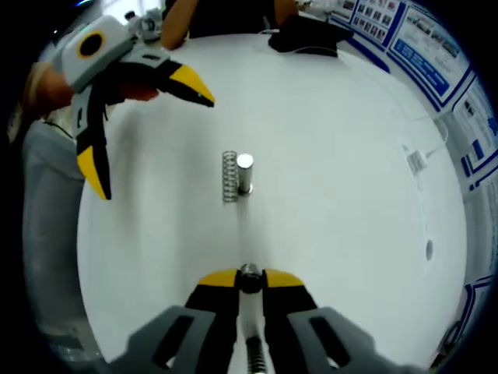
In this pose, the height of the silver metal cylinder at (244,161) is 58 mm.
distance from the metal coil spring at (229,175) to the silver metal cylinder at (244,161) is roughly 57 mm
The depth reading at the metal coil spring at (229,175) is 166 mm.
